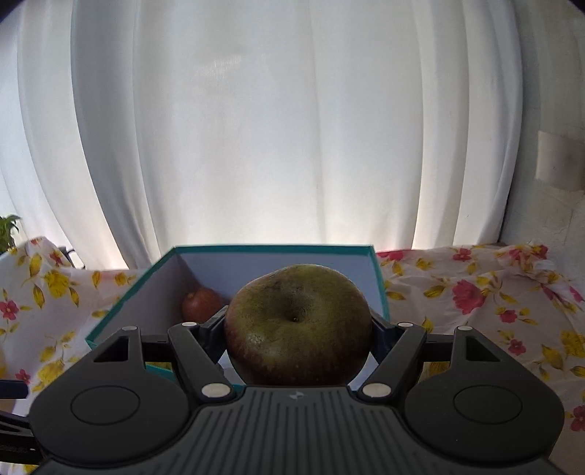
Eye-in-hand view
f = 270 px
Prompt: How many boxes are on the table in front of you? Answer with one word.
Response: One

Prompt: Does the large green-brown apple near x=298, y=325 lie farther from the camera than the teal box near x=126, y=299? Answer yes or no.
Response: No.

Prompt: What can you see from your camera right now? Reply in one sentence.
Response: My black gripper is holding a round greenish-brown fruit in front of a teal-rimmed box with a pale interior, on a floral tablecloth with a white curtain behind.

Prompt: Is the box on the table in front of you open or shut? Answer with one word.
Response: Open

